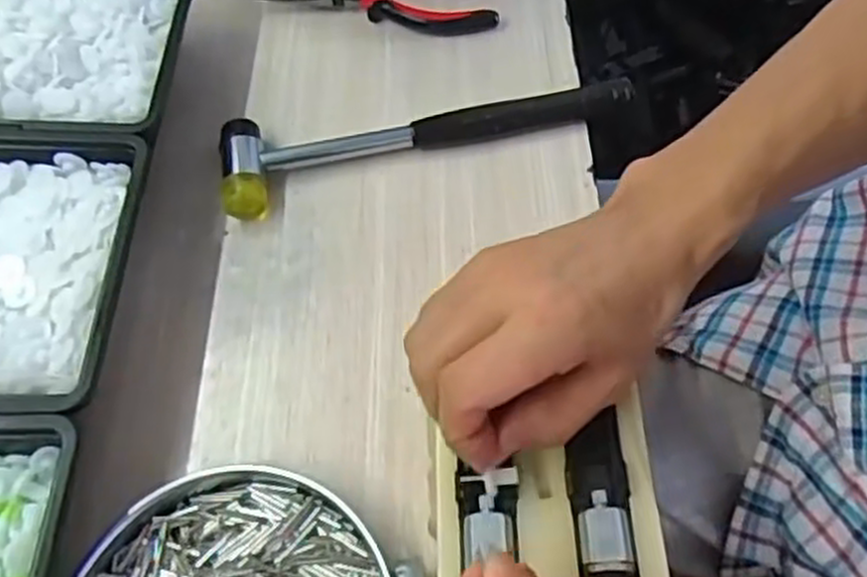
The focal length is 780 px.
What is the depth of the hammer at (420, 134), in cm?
45.1
